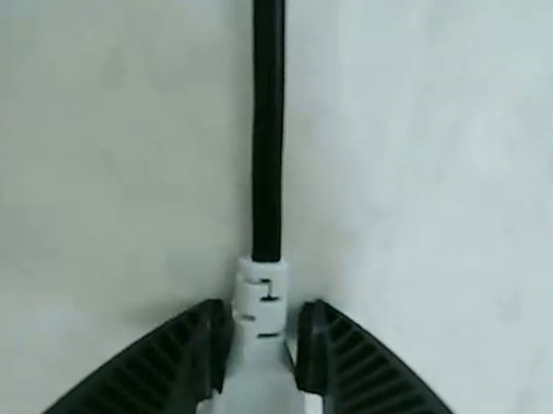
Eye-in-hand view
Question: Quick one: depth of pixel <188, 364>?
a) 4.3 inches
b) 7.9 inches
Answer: a) 4.3 inches

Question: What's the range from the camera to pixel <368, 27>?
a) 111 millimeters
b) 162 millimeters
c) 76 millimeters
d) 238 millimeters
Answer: a) 111 millimeters

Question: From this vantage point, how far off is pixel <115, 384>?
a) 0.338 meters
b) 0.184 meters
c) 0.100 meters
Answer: c) 0.100 meters

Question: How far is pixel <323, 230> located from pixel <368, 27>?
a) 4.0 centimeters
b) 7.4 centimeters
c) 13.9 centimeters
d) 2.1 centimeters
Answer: a) 4.0 centimeters

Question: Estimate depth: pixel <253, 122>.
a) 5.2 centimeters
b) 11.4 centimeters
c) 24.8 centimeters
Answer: b) 11.4 centimeters

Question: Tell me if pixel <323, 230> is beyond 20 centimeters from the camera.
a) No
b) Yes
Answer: a) No

